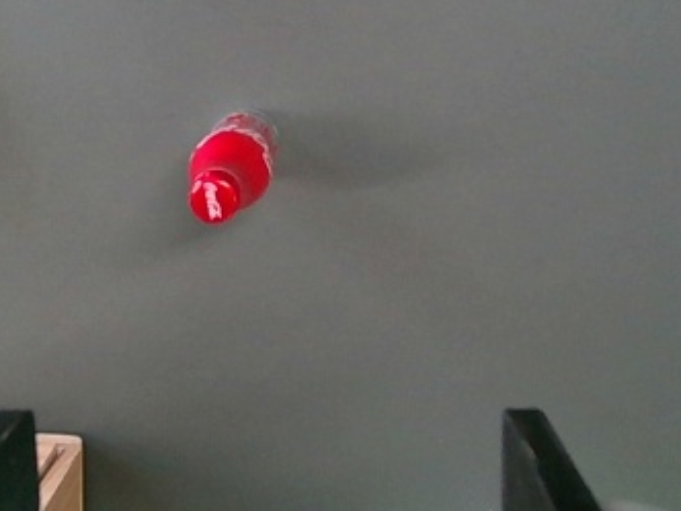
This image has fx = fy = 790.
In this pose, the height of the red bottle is 17 centimetres.
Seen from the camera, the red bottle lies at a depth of 47 centimetres.
